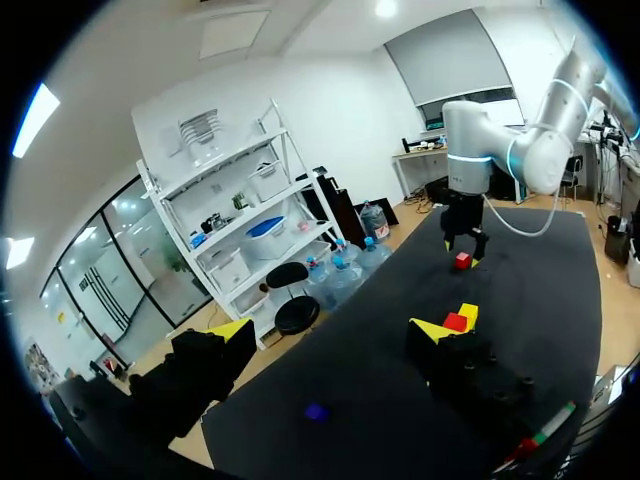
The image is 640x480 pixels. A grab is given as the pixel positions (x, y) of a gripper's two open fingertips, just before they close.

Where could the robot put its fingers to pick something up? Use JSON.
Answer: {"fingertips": [[310, 429], [329, 399]]}

